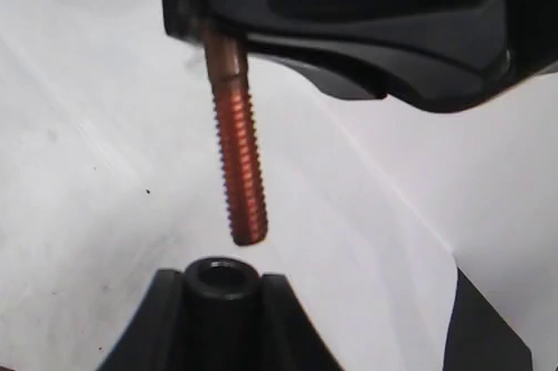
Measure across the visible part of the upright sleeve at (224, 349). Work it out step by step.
True span ≈ 1.4 cm
Opposite edges: (182, 349), (259, 349)
Span in pixels = 259 − 182 = 77 px
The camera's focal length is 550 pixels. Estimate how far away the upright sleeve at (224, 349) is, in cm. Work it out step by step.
Depth = focal length × true span / span in pixels = 550 × 1.4 / 77 = 10.0 cm
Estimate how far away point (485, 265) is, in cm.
54.2
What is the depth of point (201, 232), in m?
0.39
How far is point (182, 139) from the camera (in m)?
0.44
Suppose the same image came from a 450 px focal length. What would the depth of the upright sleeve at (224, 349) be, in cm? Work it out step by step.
Depth = focal length × true span / span in pixels = 450 × 1.4 / 77 = 8.2 cm
